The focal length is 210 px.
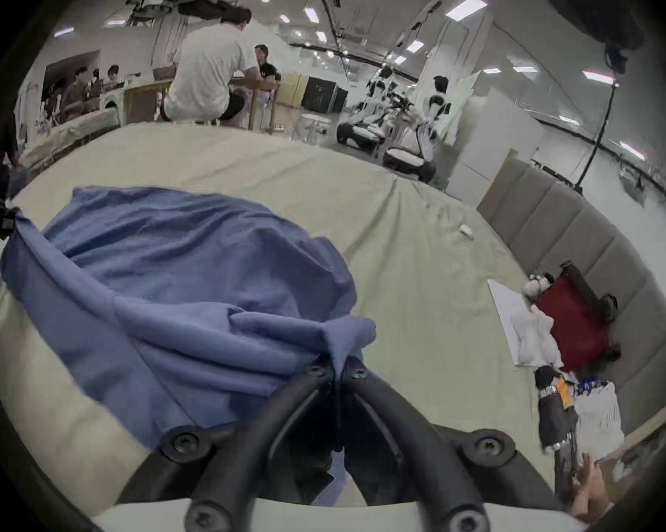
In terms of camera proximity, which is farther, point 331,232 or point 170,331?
point 331,232

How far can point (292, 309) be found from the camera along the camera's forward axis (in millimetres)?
211

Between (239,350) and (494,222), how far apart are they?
39.60 inches

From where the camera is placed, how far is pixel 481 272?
0.431 m

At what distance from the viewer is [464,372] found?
0.751ft

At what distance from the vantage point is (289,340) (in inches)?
4.92

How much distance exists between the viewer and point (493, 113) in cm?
170.9

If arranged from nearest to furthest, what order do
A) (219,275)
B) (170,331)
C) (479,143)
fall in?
(170,331)
(219,275)
(479,143)

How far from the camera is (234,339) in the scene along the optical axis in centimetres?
12.1

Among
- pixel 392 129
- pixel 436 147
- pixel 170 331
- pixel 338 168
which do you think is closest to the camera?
pixel 170 331

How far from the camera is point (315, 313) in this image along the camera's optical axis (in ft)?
0.734

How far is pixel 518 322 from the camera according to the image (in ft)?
1.073

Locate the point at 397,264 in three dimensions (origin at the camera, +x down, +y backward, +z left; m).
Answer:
(-0.002, -0.353, -0.111)

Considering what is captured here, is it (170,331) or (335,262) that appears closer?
(170,331)

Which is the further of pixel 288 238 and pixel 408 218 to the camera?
pixel 408 218

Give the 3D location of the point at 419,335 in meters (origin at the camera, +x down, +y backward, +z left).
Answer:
(0.093, -0.256, -0.113)

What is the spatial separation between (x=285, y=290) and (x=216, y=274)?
8.0 centimetres

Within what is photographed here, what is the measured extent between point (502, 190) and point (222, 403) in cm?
110.1

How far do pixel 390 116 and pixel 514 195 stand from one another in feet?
10.117

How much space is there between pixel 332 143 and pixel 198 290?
345.3cm

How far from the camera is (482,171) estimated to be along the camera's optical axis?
2.239 meters

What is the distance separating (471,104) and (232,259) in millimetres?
3734

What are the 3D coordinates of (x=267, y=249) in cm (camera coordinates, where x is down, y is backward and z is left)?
(-1.8, -22.5, 7.2)
